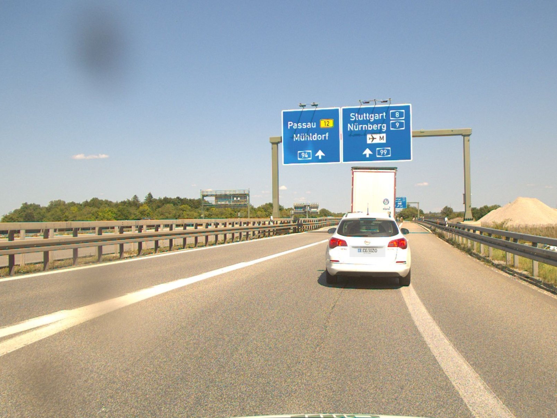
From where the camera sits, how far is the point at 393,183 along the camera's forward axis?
31.6m

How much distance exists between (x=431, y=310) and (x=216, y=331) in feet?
12.0

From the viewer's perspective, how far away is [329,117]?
141 feet

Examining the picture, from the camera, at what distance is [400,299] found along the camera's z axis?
397 inches

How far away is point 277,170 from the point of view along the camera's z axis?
43.5m

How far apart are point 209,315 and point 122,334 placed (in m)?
1.55

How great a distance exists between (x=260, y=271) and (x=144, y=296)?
183 inches

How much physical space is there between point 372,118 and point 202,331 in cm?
3705

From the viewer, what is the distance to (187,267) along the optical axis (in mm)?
15338

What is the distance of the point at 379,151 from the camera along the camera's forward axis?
42224 millimetres

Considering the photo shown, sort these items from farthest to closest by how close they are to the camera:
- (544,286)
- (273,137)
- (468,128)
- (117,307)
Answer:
(273,137)
(468,128)
(544,286)
(117,307)

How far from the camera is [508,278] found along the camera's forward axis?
45.3 ft

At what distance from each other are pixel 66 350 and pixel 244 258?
12.3 m

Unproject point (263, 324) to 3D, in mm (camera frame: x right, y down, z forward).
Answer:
(-201, 1474, 7543)

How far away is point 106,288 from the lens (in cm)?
1098

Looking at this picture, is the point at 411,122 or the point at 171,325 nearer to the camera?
the point at 171,325

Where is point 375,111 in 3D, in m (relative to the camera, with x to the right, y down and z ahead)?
(7.32, -7.05, 42.28)

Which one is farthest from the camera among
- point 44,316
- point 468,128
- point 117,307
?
point 468,128

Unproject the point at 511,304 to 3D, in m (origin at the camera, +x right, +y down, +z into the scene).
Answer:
(4.00, 1.56, 9.47)

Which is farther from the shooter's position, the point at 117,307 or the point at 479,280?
the point at 479,280

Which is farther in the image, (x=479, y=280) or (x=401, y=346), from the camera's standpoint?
(x=479, y=280)

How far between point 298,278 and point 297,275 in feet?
2.36

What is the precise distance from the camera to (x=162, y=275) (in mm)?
13444
